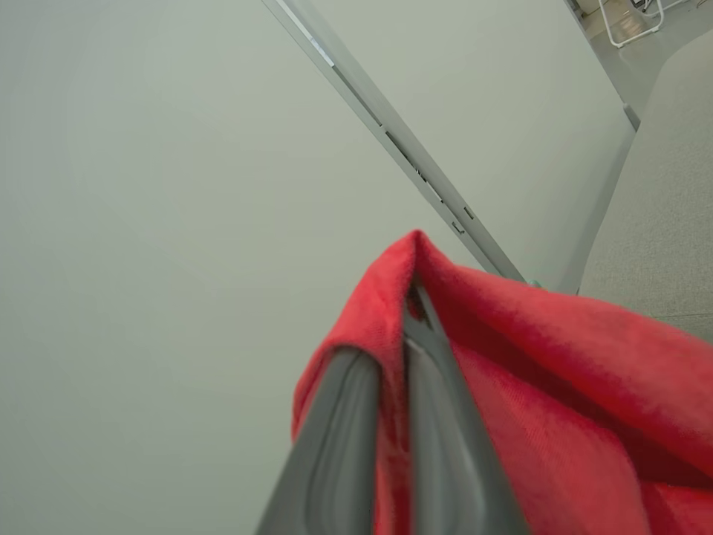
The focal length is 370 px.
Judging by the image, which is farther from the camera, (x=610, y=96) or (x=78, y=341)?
(x=610, y=96)

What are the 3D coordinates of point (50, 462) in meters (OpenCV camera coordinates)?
(-0.360, 0.230, 0.435)

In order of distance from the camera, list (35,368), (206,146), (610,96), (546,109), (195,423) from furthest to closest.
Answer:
1. (610,96)
2. (546,109)
3. (206,146)
4. (195,423)
5. (35,368)

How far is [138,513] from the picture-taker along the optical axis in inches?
18.54

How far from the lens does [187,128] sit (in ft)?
1.82

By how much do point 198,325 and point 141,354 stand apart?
0.254 feet

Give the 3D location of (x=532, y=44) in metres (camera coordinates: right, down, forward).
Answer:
(0.532, -0.679, 1.020)

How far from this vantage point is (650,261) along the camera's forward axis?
494 mm

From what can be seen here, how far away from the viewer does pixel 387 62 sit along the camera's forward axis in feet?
2.51

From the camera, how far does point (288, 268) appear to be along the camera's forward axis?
23.92 inches

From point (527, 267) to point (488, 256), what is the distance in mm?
135

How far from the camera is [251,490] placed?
0.54 meters

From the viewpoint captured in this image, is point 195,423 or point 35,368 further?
point 195,423

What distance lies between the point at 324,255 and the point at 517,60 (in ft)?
2.76

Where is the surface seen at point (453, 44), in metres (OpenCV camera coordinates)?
(0.243, -0.560, 0.863)

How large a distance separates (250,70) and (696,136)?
82.1 cm

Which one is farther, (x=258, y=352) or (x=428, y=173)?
(x=428, y=173)

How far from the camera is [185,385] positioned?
51.4 centimetres

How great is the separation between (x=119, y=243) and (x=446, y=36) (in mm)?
848

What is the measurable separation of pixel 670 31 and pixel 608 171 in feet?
6.55

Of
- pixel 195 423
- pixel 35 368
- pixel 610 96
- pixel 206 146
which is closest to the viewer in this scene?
pixel 35 368

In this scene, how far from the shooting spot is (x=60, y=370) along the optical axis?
450 mm

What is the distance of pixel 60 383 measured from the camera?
0.45 m
